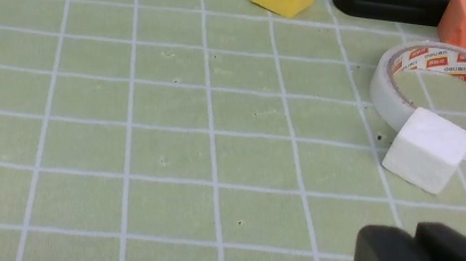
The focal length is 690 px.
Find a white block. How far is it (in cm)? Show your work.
Pixel: (426, 152)
Endpoints: (410, 181), (445, 120)
Apparent span = sqrt((445 - 410)^2 + (181 - 120)^2) = 70 px
Real span ≈ 3.9 cm
Depth = focal length * real span / apparent span = 690 * 3.9 / 70 = 38.4 cm
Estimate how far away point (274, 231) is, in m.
0.354
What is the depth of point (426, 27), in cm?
52.7
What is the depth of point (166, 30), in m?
0.486
